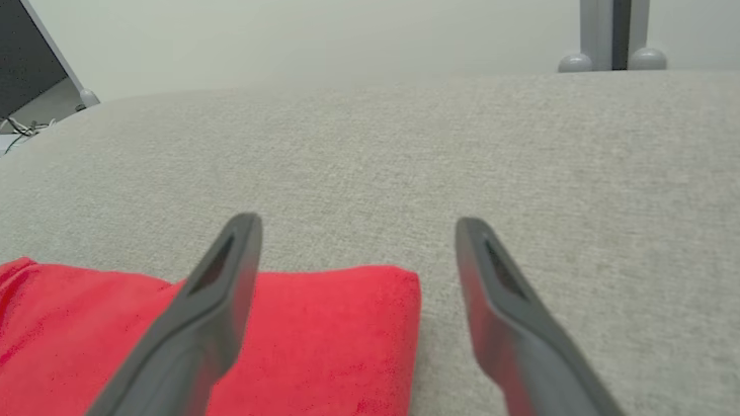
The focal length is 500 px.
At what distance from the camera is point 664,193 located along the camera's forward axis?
0.212m

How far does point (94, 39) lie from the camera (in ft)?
3.126

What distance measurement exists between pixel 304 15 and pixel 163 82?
375 millimetres

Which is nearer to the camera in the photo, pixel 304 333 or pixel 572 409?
pixel 572 409

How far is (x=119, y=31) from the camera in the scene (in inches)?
35.67

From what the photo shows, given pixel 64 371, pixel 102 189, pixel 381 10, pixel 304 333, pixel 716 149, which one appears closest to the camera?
pixel 304 333

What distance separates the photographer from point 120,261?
278mm

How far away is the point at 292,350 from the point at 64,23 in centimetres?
106.3

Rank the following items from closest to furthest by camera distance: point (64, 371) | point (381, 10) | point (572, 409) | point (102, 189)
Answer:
point (572, 409) < point (64, 371) < point (102, 189) < point (381, 10)

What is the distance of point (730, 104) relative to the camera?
262 millimetres

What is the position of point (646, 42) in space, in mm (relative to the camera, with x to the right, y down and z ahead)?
(317, -191, 565)

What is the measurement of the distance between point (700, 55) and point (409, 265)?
522 mm

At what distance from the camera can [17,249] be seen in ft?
1.054

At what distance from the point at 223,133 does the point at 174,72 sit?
0.604 m

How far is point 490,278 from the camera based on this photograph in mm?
89

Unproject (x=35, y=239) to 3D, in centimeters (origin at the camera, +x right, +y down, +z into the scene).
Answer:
(-22.3, 2.1, 32.6)

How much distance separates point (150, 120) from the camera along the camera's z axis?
46.9 cm

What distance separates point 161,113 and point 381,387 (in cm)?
42.6

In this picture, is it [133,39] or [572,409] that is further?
[133,39]

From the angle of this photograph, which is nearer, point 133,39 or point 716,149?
point 716,149

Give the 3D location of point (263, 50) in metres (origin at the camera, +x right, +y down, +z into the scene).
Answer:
(-0.169, -0.253, 0.790)

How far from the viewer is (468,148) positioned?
27.9 cm
